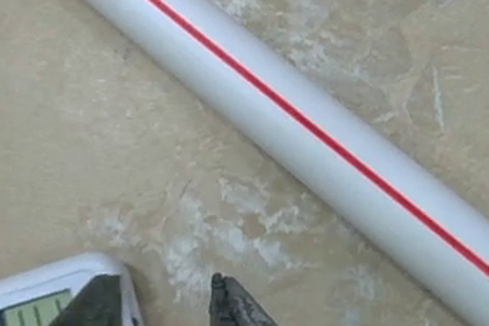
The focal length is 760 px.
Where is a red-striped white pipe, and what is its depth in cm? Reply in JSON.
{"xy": [259, 65], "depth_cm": 21.6}
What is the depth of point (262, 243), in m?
0.235
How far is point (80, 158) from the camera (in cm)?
25.4
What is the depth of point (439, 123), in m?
0.228
